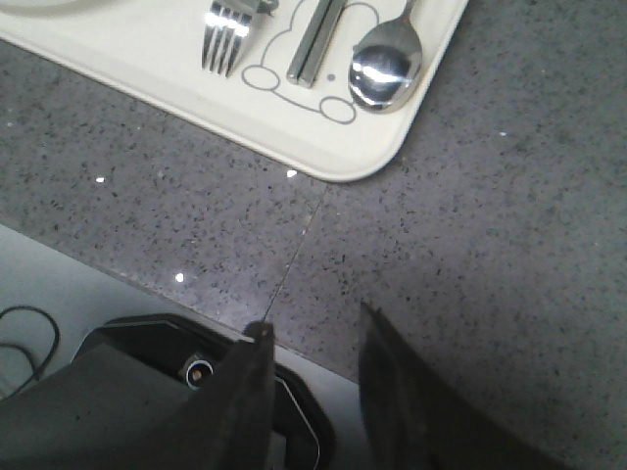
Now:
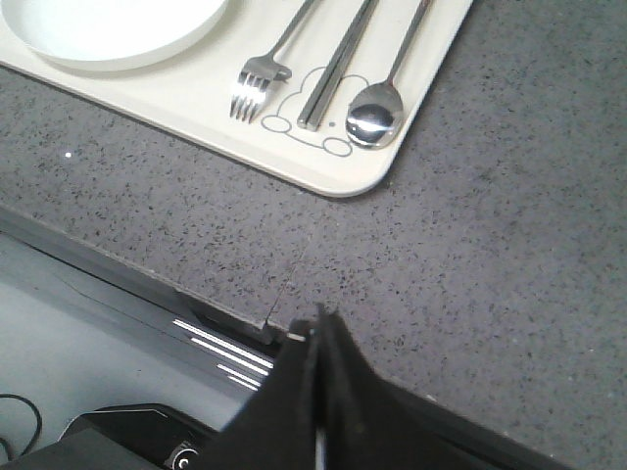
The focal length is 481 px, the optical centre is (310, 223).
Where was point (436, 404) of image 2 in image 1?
hidden
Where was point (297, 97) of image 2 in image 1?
[286, 38]
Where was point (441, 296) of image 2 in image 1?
[459, 303]
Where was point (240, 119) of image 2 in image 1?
[215, 72]
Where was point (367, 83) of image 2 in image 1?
[377, 17]
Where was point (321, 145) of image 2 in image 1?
[318, 108]
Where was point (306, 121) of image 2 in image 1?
[297, 76]
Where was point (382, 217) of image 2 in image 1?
[392, 205]
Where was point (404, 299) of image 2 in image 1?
[415, 307]
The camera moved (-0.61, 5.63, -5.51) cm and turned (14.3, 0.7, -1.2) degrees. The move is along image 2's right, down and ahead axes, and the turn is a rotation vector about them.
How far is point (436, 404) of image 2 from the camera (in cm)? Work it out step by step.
In image 1: hidden, so can't triangulate
Depth by eye ≈ 25.0 cm
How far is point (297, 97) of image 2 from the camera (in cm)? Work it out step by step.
In image 1: (286, 38)
Lens distortion: small
Without the rotation = (286, 38) rotated by (-14.3, -0.7, 1.2) degrees = (284, 166)
Disparity in y = 166 - 97 = 69 px
Pixels from centre = 166 - 223 = -57 px
Depth = (focal length · move down - pixels from centre · move ahead) / disparity = (481 · 5.63 - (-57) · (-5.51)) / 69 = (2708.03 - 314.07) / 69 = 2393.96 / 69 = 34.7 cm
